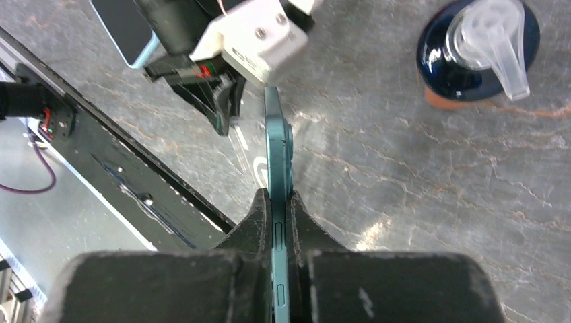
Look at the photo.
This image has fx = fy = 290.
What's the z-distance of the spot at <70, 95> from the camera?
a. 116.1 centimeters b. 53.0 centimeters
b
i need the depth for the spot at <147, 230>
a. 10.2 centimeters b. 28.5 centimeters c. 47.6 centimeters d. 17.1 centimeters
c
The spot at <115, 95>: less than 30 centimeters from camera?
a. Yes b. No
b
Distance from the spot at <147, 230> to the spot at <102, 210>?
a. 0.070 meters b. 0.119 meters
b
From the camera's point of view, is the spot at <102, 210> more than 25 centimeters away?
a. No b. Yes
b
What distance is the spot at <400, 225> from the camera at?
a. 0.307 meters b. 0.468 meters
a
